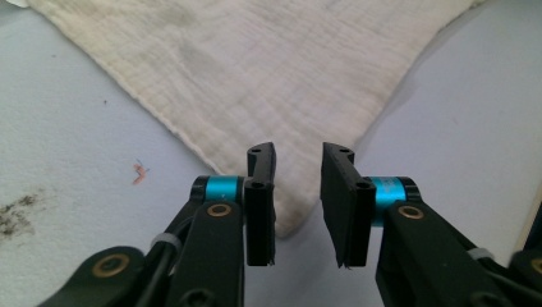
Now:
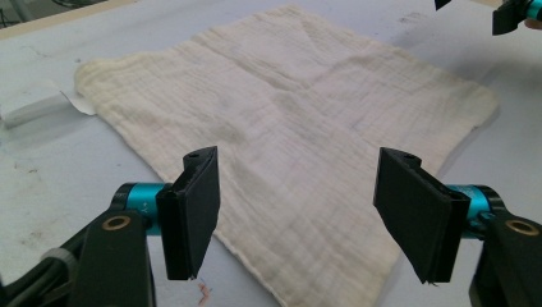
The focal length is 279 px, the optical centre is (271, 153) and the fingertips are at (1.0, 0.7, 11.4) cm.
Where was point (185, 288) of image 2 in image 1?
[120, 169]
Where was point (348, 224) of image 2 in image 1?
[310, 102]
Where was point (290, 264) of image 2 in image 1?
[235, 138]
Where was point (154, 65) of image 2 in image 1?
out of view
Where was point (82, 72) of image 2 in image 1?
out of view
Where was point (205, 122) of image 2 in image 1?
[153, 7]
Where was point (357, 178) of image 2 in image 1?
[326, 56]
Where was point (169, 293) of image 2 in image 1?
[101, 174]
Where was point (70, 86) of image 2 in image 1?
out of view
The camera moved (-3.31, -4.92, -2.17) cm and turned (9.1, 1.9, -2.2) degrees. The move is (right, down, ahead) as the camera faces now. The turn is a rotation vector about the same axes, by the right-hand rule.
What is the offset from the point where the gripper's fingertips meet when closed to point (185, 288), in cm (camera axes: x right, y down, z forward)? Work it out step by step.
Match in image 1: (120, 169)
Lens distortion: small
Without the rotation = (120, 169) rotated by (-9.1, -1.9, 2.2) degrees = (103, 209)
Parallax in x = 103 - 185 = -82 px
Pixels from centre = 103 - 271 = -168 px
Depth = (focal length * move right - pixels from centre * move ahead) / parallax = (279 * (-3.31) - (-168) * (-2.17)) / (-82) = (-923.49 - 364.56) / (-82) = -1288.05 / (-82) = 15.7 cm
Right of the camera = (x - centre x) * depth / focal length = (185 - 271) * 15.7 / 279 = -4.8 cm
Down from the camera = (y - centre y) * depth / focal length = (288 - 153) * 15.7 / 279 = 7.6 cm
Offset = (right, down, depth) - fingertips = (-4.8, 7.6, 15.7) - (1.0, 0.7, 11.4) = (-5.8, 6.9, 4.3) cm
Is that point where the fingertips would close? no
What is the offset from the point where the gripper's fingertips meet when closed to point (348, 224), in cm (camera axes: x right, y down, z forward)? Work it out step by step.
Match in image 1: (310, 102)
Lens distortion: small
Without the rotation = (310, 102) rotated by (-9.1, -1.9, 2.2) degrees = (301, 148)
Parallax in y = 148 - 224 = -76 px
Pixels from centre = 148 - 153 = -5 px
Depth = (focal length * move down - pixels from centre * move ahead) / parallax = (279 * (-4.92) - (-5) * (-2.17)) / (-76) = (-1372.68 - 10.85) / (-76) = -1383.53 / (-76) = 18.2 cm
Right of the camera = (x - centre x) * depth / focal length = (348 - 271) * 18.2 / 279 = 5.0 cm
Down from the camera = (y - centre y) * depth / focal length = (224 - 153) * 18.2 / 279 = 4.6 cm
Offset = (right, down, depth) - fingertips = (5.0, 4.6, 18.2) - (1.0, 0.7, 11.4) = (4.0, 3.9, 6.8) cm
Is that point where the fingertips would close? no
